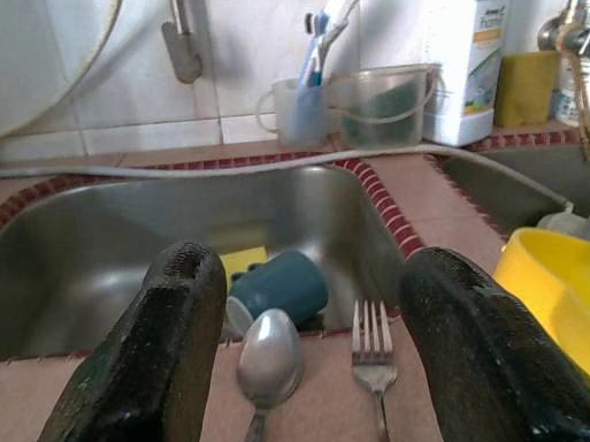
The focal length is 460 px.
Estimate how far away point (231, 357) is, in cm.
27.8
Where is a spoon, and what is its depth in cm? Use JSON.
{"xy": [267, 363], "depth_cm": 25.0}
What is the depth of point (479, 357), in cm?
6.8
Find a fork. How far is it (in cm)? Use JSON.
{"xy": [374, 347], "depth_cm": 27.0}
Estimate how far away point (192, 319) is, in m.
0.072
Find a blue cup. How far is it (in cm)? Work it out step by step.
Location: (280, 290)
Endpoints: (229, 322), (320, 272)
Apparent span = sqrt((320 - 229)^2 + (322 - 272)^2) = 104 px
True span ≈ 11.6 cm
Distance = focal length * true span / apparent span = 460 * 11.6 / 104 = 51.3 cm
